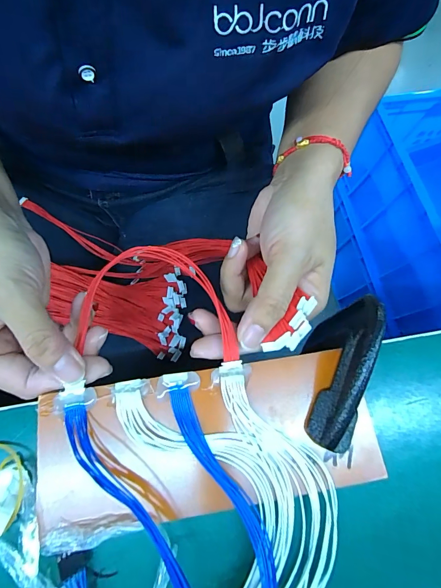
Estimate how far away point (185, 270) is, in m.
0.22
